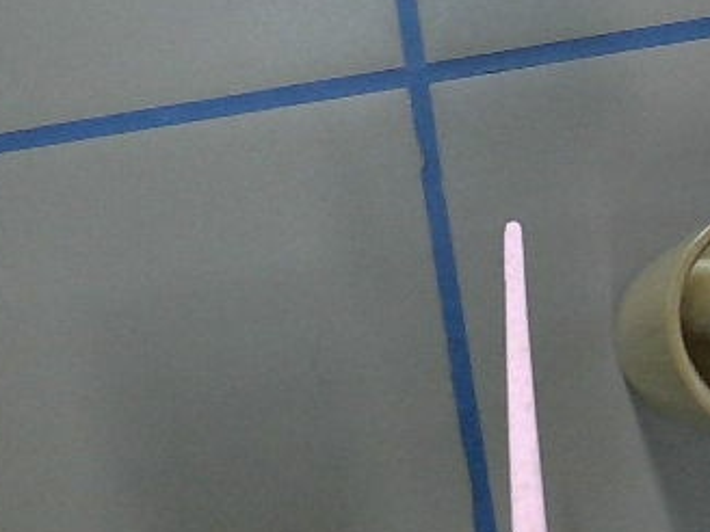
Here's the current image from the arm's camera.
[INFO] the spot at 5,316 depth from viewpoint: 494 millimetres
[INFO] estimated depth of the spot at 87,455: 478 millimetres
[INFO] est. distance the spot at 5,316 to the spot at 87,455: 78 millimetres
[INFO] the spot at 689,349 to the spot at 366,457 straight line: 154 millimetres
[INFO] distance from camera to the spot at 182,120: 494 millimetres
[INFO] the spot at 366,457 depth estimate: 457 millimetres
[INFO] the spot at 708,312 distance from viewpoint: 437 millimetres
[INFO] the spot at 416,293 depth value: 463 millimetres
